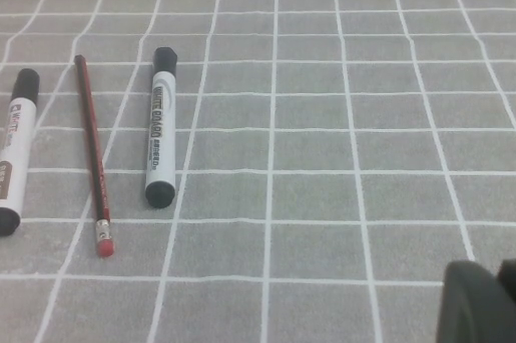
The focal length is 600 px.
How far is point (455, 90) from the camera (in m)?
0.39
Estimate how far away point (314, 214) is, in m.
0.31
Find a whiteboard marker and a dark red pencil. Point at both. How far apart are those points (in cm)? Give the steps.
Whiteboard marker: pixel (9, 180), depth ≈ 31.5 cm
Dark red pencil: pixel (100, 200), depth ≈ 31.7 cm
Gap in the image plane ≈ 4.7 cm
Depth gap = 31.7 - 31.5 = 0.2 cm
Straight-line distance = √(gap in the image plane² + depth gap²) = √(4.7² + 0.2²) = 4.7 cm
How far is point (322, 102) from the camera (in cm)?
38.0
